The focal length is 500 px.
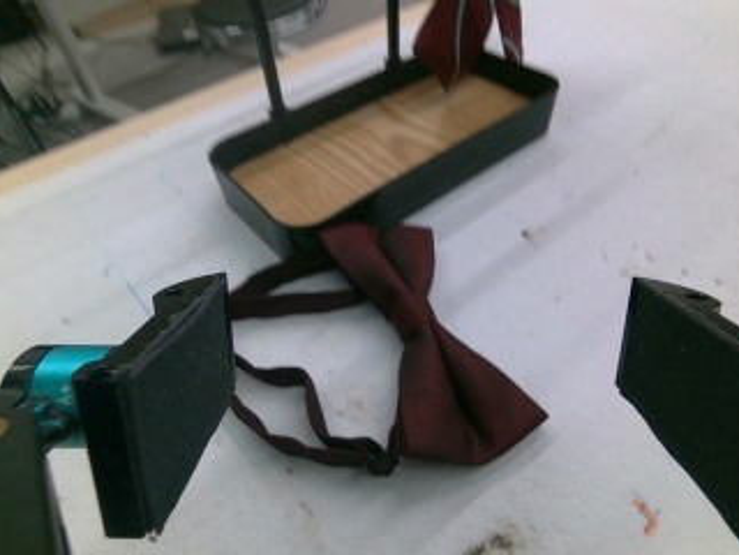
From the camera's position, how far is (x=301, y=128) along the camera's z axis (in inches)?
12.38

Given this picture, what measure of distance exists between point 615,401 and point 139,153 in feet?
1.04

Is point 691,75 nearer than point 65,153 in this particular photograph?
Yes

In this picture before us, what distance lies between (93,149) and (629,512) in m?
0.41

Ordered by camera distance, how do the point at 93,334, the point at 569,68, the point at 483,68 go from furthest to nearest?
the point at 569,68
the point at 483,68
the point at 93,334

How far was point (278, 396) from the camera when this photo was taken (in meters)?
0.21

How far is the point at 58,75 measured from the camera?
1.90m

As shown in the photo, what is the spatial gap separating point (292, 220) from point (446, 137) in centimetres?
11.2

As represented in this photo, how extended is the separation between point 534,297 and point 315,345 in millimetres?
102

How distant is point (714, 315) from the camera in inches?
3.10

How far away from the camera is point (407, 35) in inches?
16.94

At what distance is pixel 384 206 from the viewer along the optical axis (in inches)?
9.94

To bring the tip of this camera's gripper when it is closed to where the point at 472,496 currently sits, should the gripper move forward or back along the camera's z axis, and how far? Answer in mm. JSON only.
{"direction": "forward", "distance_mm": 61}

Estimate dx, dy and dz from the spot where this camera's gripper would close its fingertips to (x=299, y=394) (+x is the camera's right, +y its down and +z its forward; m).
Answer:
(-0.040, 0.040, 0.092)

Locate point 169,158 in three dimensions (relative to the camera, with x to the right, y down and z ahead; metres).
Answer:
(-0.131, -0.078, 0.330)

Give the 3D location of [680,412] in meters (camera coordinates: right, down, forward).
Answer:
(0.051, 0.022, 0.081)

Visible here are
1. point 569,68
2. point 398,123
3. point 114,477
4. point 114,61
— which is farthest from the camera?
point 114,61

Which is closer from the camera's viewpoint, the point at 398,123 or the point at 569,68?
the point at 398,123

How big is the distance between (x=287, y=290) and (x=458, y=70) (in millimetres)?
180

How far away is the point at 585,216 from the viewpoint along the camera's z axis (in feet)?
0.86

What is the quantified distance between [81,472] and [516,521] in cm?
16.1

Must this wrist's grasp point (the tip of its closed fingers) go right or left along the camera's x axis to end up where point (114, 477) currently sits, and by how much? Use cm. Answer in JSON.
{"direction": "left", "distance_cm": 4.4}

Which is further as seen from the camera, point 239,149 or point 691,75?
point 691,75

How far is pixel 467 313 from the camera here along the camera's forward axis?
0.23 m

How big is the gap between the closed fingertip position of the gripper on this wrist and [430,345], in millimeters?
81

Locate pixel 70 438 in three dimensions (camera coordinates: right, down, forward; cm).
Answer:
(-4.2, 2.3, 7.1)

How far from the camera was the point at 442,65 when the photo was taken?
11.95 inches
